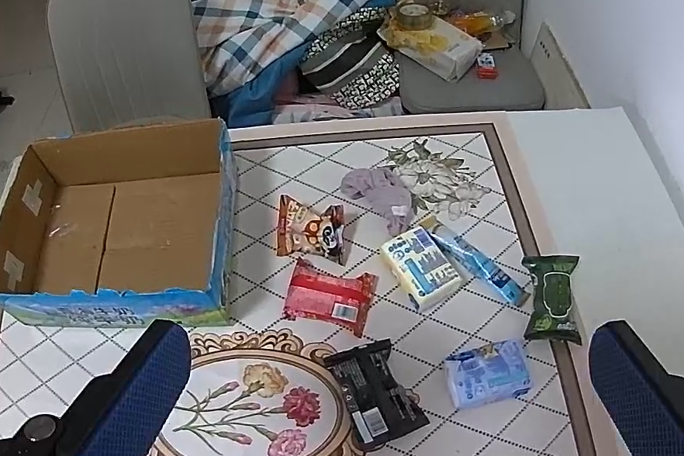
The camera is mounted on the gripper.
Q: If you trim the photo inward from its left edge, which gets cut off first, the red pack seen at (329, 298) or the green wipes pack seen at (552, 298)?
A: The red pack.
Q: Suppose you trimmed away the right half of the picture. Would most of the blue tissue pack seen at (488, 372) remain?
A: No.
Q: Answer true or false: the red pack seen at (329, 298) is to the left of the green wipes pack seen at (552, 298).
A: True.
